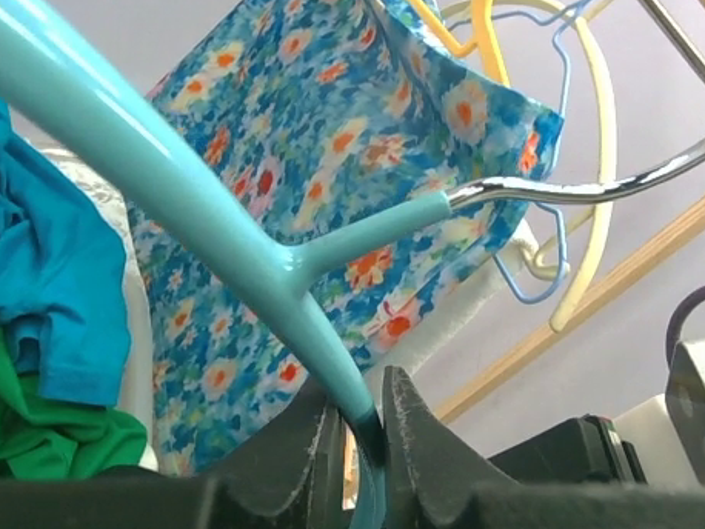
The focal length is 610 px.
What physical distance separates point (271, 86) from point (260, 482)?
1.590ft

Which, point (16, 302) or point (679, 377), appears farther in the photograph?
point (16, 302)

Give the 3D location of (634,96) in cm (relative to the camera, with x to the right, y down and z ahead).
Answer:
(30.1, -17.9, 64.4)

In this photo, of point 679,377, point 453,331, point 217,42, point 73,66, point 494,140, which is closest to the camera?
point 73,66

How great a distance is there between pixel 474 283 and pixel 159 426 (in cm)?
25.9

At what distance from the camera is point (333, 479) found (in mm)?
102

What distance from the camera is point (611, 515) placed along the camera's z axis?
31 mm

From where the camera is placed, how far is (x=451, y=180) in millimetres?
367

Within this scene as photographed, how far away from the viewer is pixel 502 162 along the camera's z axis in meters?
0.325

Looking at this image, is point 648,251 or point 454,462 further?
point 648,251

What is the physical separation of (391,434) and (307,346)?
2.0 cm

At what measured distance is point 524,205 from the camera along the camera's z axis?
0.324m

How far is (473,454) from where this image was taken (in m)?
0.087

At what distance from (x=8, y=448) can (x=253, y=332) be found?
167 mm

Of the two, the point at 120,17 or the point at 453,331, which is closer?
the point at 453,331

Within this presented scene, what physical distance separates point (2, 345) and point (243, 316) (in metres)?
0.159

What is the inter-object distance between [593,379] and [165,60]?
664 mm

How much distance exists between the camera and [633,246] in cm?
65.4

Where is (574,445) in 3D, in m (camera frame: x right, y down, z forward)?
(0.074, 0.060, 0.195)

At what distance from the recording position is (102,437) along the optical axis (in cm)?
38.7

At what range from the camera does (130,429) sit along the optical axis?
39.8 cm

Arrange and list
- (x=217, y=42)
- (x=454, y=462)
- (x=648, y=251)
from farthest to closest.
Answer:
1. (x=217, y=42)
2. (x=648, y=251)
3. (x=454, y=462)

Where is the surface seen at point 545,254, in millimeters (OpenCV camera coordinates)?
(121, -6, 376)
